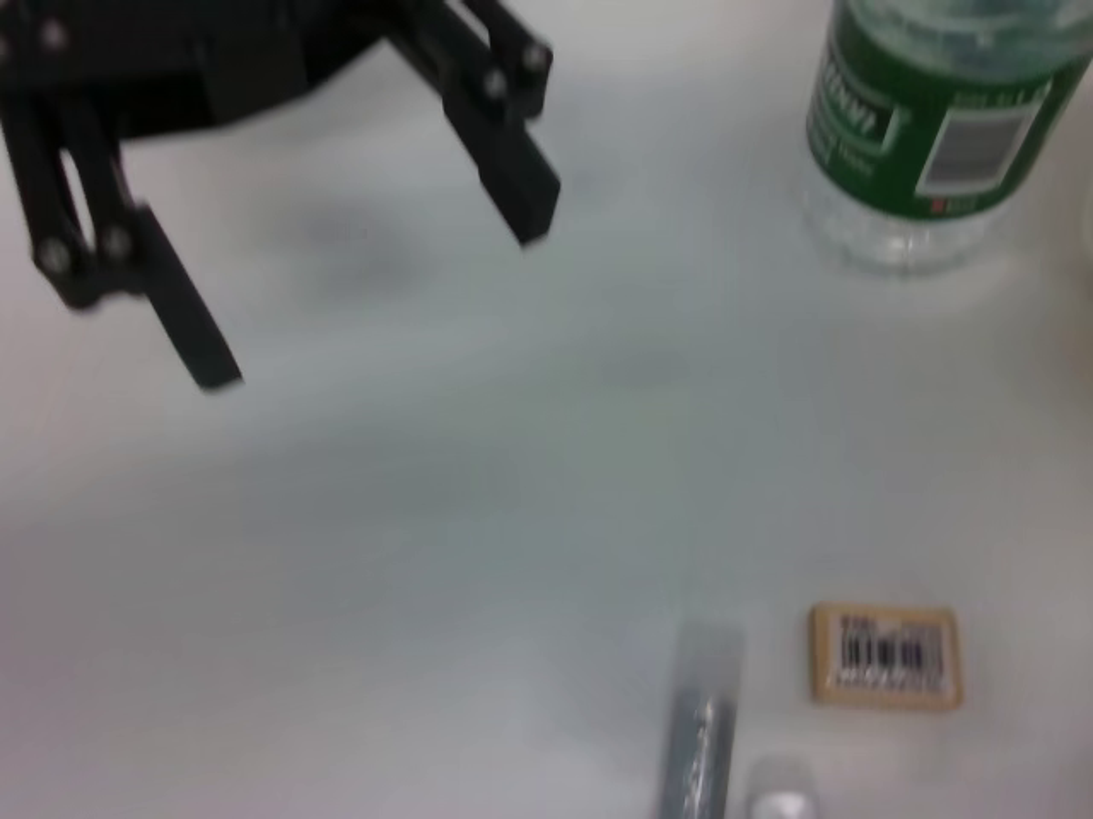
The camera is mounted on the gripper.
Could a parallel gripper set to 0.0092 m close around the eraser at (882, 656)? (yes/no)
no
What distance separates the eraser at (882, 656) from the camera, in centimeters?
around 22.8 cm
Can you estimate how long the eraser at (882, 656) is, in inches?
around 1.3 in
